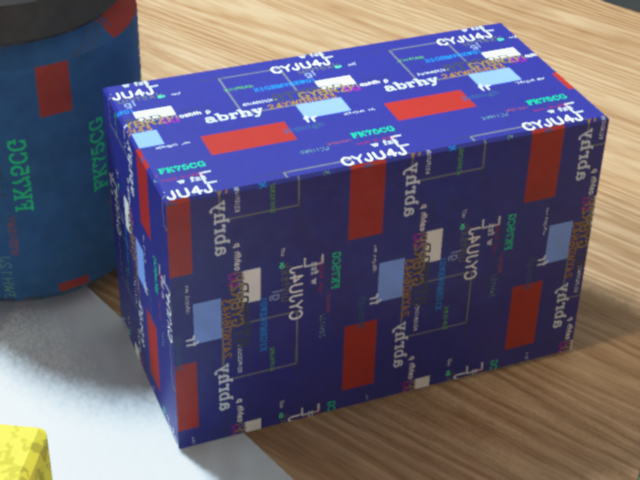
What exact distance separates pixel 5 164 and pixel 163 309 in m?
0.073

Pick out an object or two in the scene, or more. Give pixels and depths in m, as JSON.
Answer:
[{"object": "box", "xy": [348, 224], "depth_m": 0.345}]

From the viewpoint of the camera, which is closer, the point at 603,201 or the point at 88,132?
the point at 88,132

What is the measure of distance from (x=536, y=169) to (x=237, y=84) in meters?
0.085

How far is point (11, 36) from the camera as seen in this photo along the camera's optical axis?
0.366m

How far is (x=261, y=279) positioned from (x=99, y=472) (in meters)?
0.070

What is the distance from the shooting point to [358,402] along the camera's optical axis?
38.3 centimetres

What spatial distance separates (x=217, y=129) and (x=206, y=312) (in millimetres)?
48

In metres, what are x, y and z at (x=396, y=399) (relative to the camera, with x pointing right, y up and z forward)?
(0.022, -0.046, 0.387)

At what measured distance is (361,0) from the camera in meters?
0.606

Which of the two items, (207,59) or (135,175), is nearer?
(135,175)

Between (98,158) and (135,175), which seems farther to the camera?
(98,158)

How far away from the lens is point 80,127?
1.274 ft

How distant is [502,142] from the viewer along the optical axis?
34.9cm

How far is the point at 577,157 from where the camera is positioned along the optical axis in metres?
0.362

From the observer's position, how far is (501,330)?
0.389m

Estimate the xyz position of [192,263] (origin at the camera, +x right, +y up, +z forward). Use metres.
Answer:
(-0.032, -0.006, 0.333)

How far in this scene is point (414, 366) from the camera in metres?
0.383
